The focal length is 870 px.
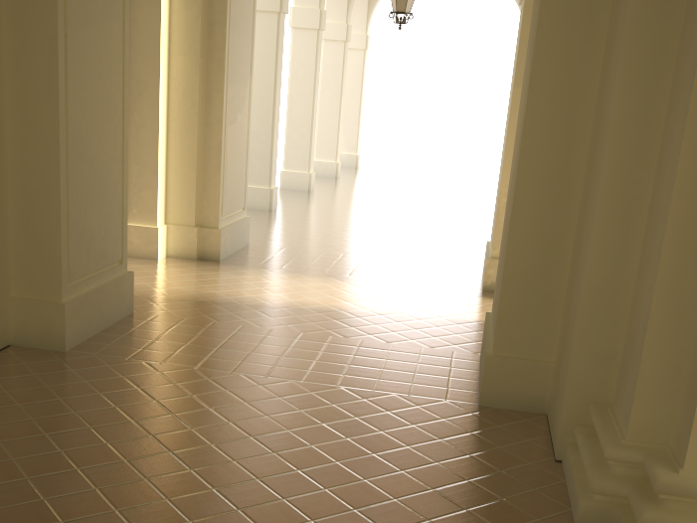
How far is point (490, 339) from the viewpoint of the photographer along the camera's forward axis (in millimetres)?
7280

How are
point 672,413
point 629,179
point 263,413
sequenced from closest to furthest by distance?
point 672,413
point 629,179
point 263,413

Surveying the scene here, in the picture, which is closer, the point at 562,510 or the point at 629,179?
the point at 562,510

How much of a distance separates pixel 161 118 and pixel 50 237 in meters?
4.30

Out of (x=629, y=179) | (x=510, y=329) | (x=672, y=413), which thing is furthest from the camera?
(x=510, y=329)

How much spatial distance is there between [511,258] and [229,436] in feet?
8.33

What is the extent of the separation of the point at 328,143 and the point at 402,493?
19641 millimetres

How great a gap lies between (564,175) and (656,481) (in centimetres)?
269

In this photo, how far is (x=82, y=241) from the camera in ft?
25.0

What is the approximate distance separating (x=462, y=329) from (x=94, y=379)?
4.04 metres

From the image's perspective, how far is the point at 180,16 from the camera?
36.8ft

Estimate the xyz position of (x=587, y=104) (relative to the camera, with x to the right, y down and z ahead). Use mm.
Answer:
(1709, -1108, 6427)

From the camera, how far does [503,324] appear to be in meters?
6.79

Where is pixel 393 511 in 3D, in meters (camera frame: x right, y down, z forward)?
(0.26, 1.45, 4.93)

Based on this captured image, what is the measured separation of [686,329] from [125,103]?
5.58 metres

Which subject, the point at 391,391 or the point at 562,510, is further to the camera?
the point at 391,391

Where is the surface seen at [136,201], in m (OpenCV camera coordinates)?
(-2.74, -0.76, 11.39)

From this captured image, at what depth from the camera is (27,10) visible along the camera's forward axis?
22.8 ft

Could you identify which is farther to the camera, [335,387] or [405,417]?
[335,387]

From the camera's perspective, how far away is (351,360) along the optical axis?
7789 mm

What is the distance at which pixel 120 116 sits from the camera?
8.23 m

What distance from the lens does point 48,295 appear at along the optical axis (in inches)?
289

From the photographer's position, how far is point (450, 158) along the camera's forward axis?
120 ft
